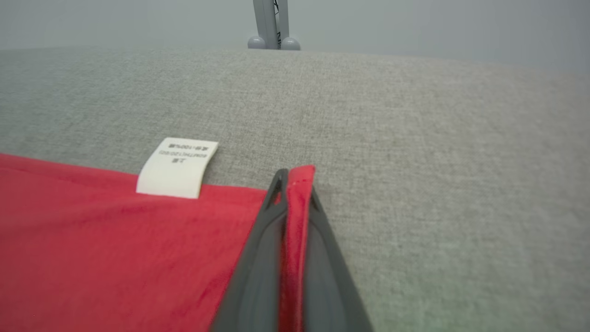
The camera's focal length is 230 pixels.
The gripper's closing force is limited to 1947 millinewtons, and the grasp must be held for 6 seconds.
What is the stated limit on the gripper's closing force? 1947 millinewtons
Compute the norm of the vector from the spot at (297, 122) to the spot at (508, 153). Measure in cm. 10.0 centimetres
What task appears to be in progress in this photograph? Grasping and handling a red cloth
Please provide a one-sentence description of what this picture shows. A dark gripper pinches the edge of a red cloth with a white label, which lies on a grey textured surface.
